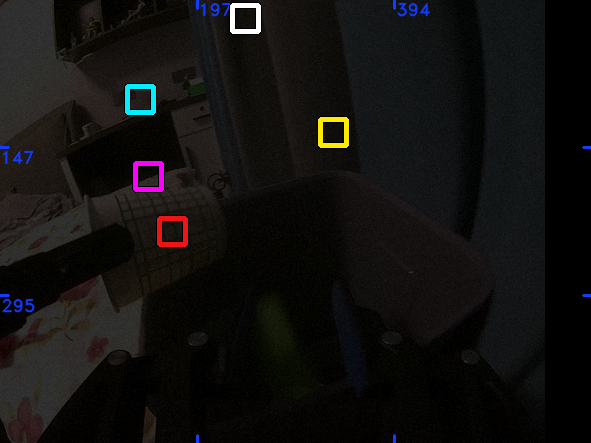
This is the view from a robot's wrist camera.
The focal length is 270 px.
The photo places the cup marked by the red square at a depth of 138 millimetres.
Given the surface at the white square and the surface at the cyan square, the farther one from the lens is the surface at the cyan square.
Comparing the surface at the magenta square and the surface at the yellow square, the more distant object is the surface at the magenta square.
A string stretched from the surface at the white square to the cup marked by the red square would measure 352 millimetres.
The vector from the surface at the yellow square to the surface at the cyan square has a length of 1837 millimetres.
